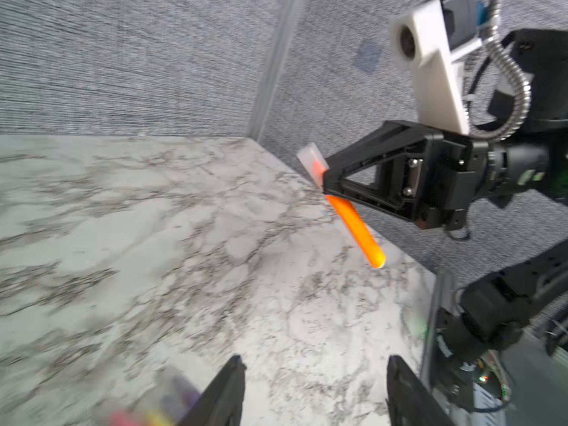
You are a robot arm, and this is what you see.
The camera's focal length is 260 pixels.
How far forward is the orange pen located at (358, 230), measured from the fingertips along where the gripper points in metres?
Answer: Approx. 0.127 metres.
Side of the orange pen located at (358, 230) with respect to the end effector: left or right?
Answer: Right.
